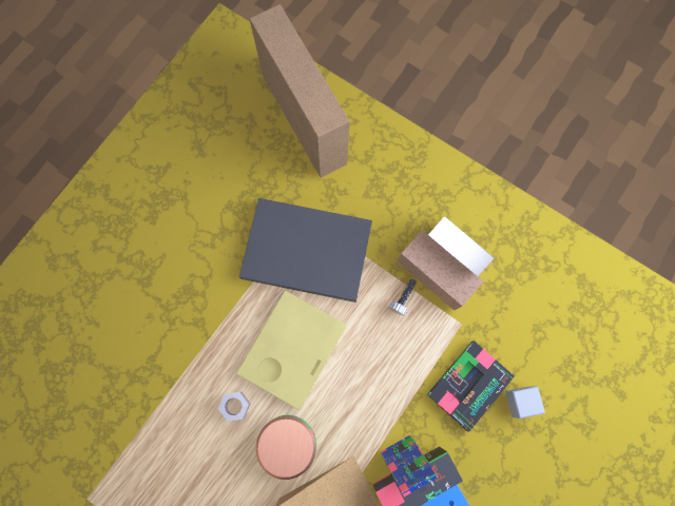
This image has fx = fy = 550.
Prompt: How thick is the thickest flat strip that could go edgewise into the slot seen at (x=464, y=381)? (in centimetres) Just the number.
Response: 3.0

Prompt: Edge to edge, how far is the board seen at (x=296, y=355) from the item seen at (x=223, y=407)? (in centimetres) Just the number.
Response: 1.9

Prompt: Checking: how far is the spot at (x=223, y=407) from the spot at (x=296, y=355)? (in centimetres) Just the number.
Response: 12.8

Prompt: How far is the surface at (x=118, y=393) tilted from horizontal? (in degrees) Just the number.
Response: 0

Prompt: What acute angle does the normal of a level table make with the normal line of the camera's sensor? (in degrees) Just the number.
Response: 13

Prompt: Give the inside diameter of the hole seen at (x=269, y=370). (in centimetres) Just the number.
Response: 3.5

